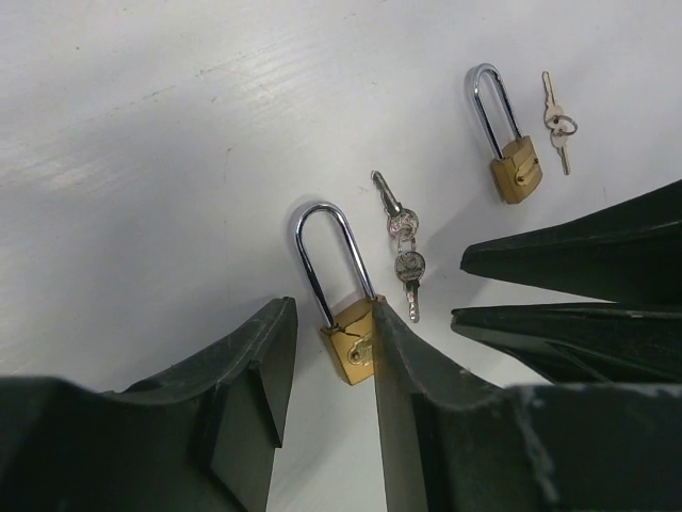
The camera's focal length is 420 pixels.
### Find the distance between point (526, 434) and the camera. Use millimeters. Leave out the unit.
32

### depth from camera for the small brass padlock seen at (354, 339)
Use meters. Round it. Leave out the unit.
0.17

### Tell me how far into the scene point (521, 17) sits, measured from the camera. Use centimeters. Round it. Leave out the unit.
23

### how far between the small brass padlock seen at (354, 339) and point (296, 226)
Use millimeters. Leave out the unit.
50

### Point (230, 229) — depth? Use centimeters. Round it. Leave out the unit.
14

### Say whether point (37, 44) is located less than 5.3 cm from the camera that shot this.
no

